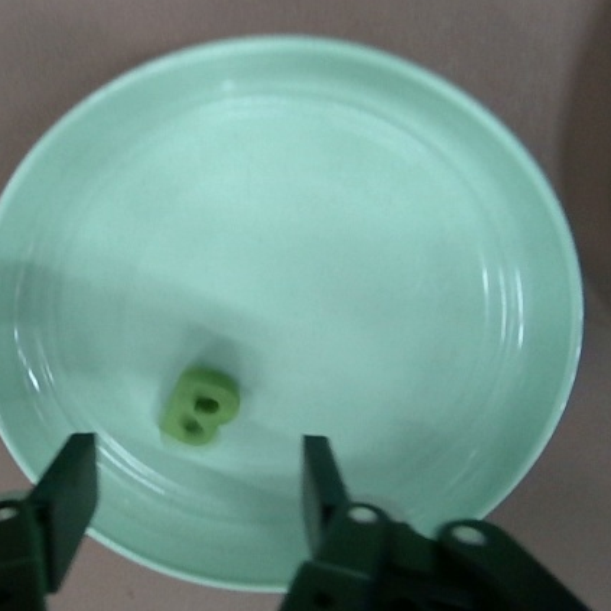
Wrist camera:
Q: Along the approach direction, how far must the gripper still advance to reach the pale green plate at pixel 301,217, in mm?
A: About 32 mm
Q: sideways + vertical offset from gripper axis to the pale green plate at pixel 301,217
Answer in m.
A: 0.033 m to the right / 0.078 m up
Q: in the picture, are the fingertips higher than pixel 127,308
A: No
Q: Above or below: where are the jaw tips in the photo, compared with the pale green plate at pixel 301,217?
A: Below
